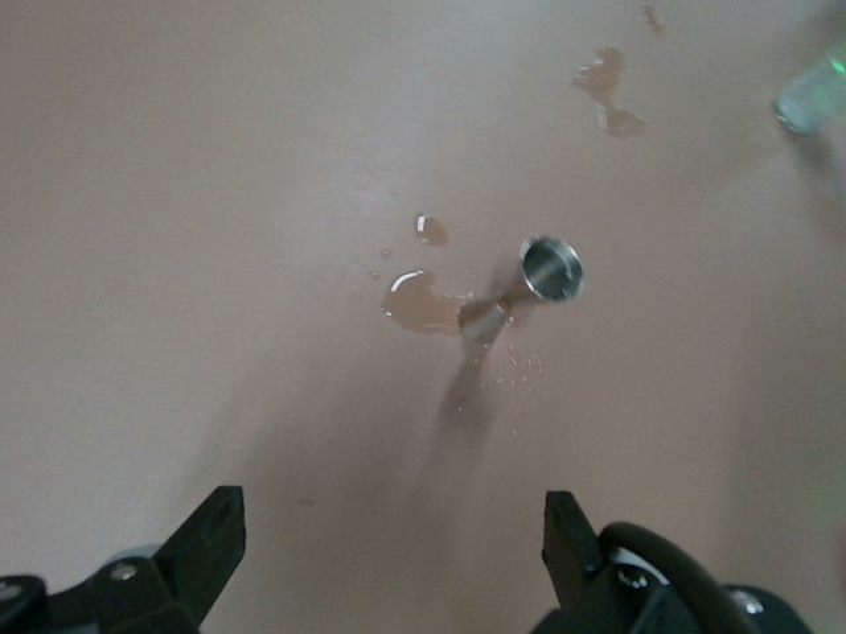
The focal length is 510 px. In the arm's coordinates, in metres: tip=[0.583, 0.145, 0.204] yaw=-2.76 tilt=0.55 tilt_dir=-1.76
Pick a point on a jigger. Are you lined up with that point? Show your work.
Jigger: pixel (547, 278)
Spot straight below the gripper: (318, 518)
Gap right in the image ≈ 0.131 m
Gap up in the image ≈ 0.150 m
Image right, in the arm's axes = (cos(yaw), sin(yaw)) = (cos(-2.76), sin(-2.76)) = (-0.928, -0.372)
Image up, in the arm's axes = (-sin(yaw), cos(yaw)) = (0.372, -0.928)
Move = gap right × image right + gap up × image up = 0.131 × (-0.928, -0.372) + 0.150 × (0.372, -0.928) = (-0.066, -0.188) m
Target = tip + move = (0.583, 0.145) + (-0.066, -0.188) = (0.517, -0.043) m
Length of the move = √((-0.066)² + (-0.188)²) = 0.199 m
Lined up (within 0.02 m)? 0.199 ≥ 0.02, so no
